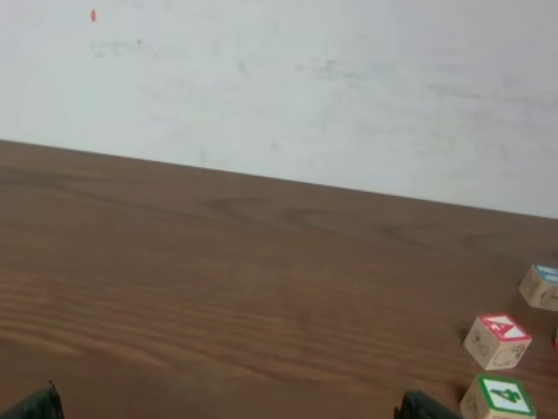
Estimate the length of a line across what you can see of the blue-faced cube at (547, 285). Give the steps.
Physical size ≈ 3.9 cm
Edges: (543, 308), (551, 267)
Apparent size = sqrt((551 - 543)^2 + (308 - 267)^2) = 42 px
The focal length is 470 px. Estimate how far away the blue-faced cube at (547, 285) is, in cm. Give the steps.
Depth = focal length * physical size / apparent size = 470 * 3.9 / 42 = 43.6 cm
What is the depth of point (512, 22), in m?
0.496
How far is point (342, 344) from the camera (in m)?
0.362
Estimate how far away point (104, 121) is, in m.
0.591
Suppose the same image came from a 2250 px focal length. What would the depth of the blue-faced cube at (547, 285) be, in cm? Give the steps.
Depth = focal length * physical size / apparent size = 2250 * 3.9 / 42 = 208.9 cm
